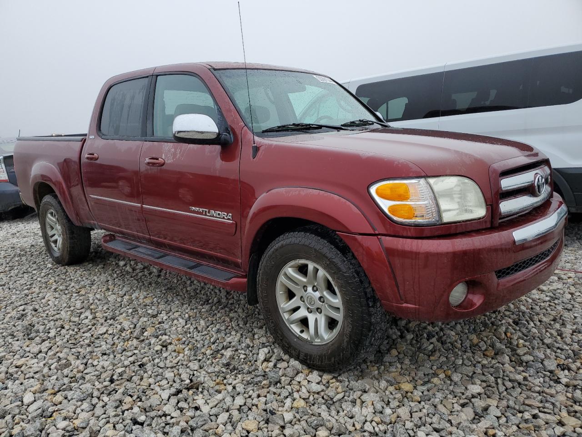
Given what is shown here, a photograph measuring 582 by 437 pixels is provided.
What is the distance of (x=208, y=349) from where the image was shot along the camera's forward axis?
287cm

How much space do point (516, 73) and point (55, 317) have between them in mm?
5258

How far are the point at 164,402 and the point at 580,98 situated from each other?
4.90 metres

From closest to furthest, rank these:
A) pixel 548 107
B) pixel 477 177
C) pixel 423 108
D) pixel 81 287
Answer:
1. pixel 477 177
2. pixel 81 287
3. pixel 548 107
4. pixel 423 108

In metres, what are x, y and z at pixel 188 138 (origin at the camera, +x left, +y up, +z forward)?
(0.64, 0.50, 2.77)

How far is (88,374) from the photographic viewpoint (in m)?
2.62

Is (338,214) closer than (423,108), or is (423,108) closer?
(338,214)

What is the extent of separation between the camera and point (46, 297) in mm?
3896

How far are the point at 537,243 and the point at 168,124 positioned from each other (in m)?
2.53

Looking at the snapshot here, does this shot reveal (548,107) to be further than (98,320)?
Yes

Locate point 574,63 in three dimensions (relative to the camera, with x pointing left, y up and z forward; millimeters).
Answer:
(-2983, 1631, 4656)

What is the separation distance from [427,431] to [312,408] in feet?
1.85

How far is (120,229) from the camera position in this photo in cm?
380

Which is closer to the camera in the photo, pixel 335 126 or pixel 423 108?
pixel 335 126

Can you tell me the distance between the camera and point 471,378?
8.04ft

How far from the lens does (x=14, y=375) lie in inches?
104

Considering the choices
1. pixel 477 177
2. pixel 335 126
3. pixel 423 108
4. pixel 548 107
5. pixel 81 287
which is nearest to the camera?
pixel 477 177

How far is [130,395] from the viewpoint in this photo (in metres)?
2.41

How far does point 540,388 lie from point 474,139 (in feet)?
4.55

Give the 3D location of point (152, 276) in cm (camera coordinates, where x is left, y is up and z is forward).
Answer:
(135, -57, 430)

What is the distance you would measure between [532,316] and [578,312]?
1.10ft

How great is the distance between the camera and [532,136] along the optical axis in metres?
5.00

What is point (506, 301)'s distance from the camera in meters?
2.19
